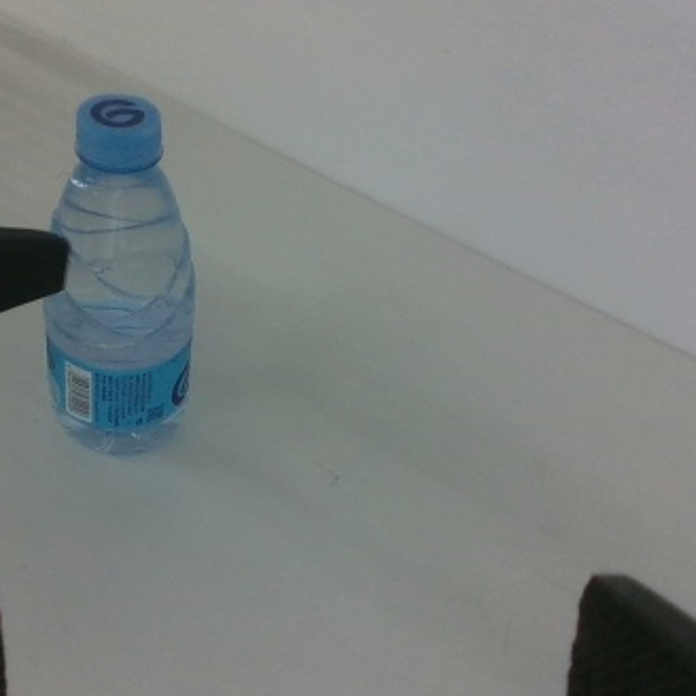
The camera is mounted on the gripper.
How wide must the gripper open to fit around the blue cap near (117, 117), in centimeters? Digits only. 3.0
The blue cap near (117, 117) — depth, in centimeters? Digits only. 34.7
